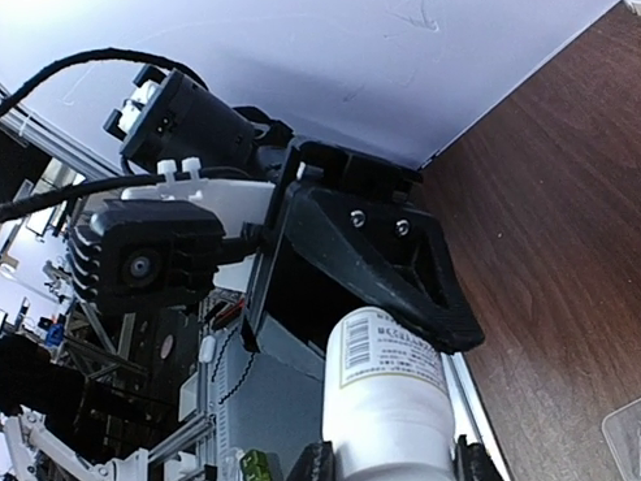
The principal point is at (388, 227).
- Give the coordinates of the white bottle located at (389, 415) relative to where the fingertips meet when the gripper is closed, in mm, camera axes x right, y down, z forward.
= -1, -14, -3
